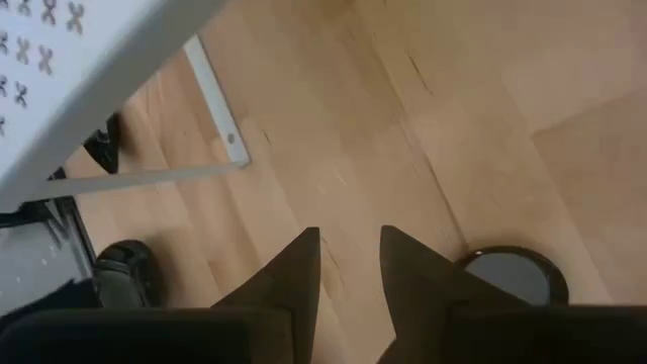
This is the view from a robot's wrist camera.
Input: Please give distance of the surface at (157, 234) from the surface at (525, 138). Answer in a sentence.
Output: They're about 27.6cm apart.
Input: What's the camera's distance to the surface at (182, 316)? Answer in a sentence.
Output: Its depth is about 3.4cm.
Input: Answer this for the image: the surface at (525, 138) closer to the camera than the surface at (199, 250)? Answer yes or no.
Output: Yes.
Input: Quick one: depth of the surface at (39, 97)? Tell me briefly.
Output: 8.1cm.
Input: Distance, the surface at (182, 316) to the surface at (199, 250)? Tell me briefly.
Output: ~24.2cm
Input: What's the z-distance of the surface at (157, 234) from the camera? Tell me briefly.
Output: Roughly 28.0cm.
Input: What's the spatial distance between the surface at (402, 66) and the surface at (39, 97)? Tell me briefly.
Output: Just about 15.2cm.
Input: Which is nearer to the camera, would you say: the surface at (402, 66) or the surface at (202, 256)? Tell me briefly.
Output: Closer: the surface at (402, 66)
